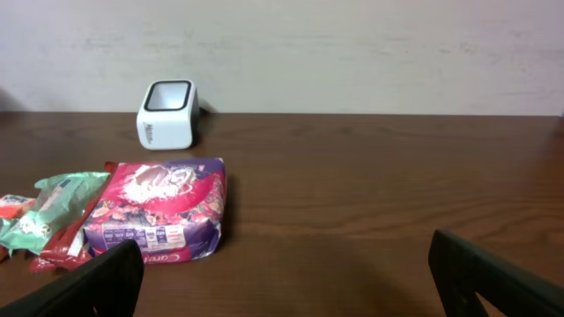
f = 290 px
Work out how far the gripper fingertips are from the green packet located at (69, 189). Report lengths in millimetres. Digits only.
339
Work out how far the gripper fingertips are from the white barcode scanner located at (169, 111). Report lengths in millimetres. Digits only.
425
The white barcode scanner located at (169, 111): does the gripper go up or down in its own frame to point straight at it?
down
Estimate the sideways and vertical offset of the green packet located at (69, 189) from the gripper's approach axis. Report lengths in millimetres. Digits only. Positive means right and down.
(-246, 100)
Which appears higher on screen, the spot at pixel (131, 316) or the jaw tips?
the jaw tips
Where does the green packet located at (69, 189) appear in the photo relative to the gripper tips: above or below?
above
